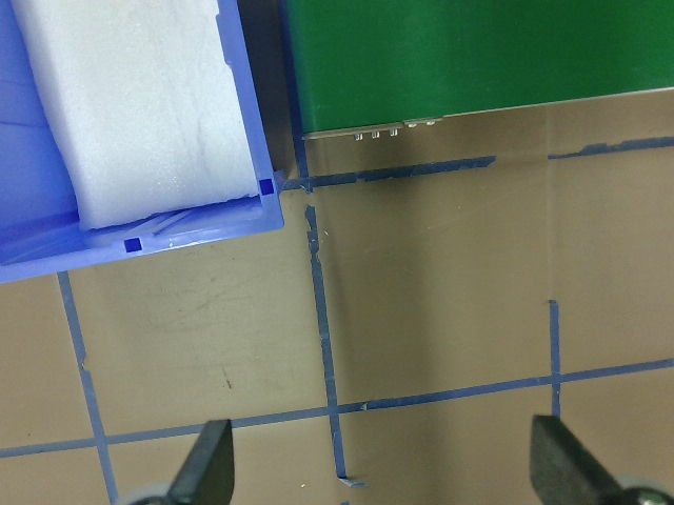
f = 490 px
Could you estimate how far the spot at pixel (x=221, y=192) is from the camera in cm? Answer in JSON.
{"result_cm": 42.9}
Who's closer to the camera, the spot at pixel (x=37, y=75) or the spot at pixel (x=134, y=330)? Answer in JSON.
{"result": "spot at pixel (x=37, y=75)"}
Is it more than 80 cm from the camera to the spot at pixel (x=645, y=279)? Answer in JSON.
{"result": false}
Can you measure the spot at pixel (x=471, y=490) to the spot at pixel (x=182, y=168) in cm? Answer in JSON.
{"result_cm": 45.9}
the spot at pixel (x=471, y=490) further than 30 cm from cam
Answer in JSON.
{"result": true}
Estimate depth: the spot at pixel (x=182, y=168). Answer in cm. Answer in JSON.
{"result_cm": 42.2}
In the actual world, the spot at pixel (x=210, y=299) is how far from the spot at pixel (x=37, y=75) in cm? Answer in JSON.
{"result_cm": 24.0}
